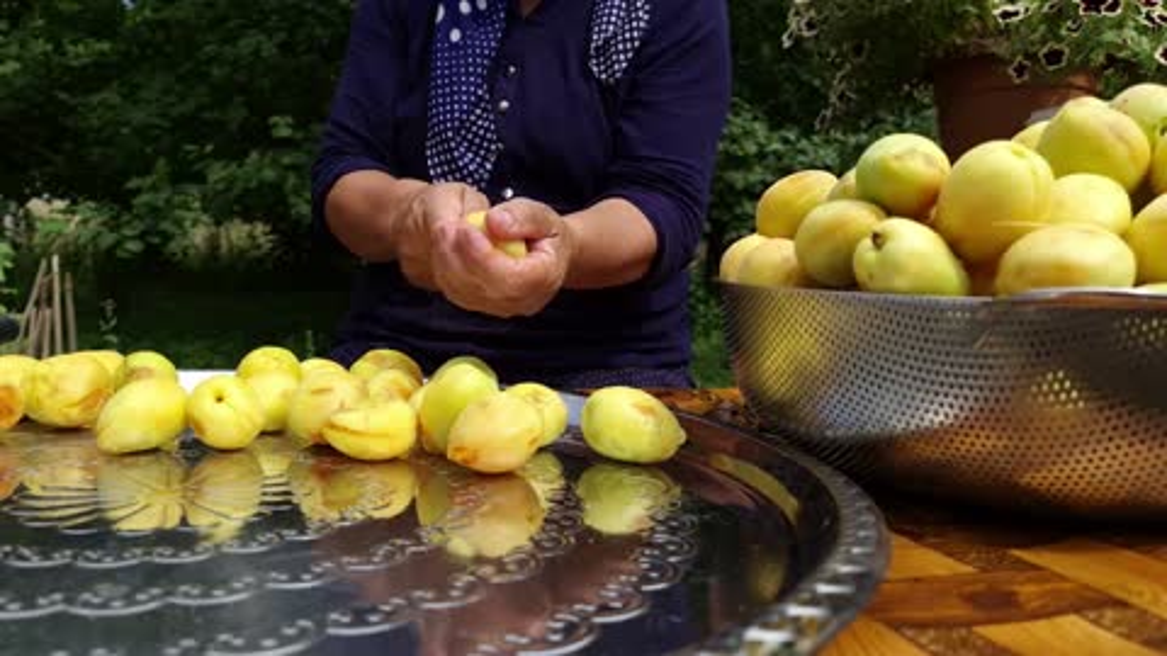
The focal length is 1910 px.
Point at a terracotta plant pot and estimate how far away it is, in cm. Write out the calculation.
Pixel: (995, 100)
Opposite edges: (937, 110), (1097, 83)
Apparent size = √((1097 - 937)² + (110 - 83)²) = 162 px
Real size ≈ 18.0 cm
Distance = focal length × real size / apparent size = 1910 × 18.0 / 162 = 212.2 cm
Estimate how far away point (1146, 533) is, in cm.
128.5
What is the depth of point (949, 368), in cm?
124.6
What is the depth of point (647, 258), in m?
1.872
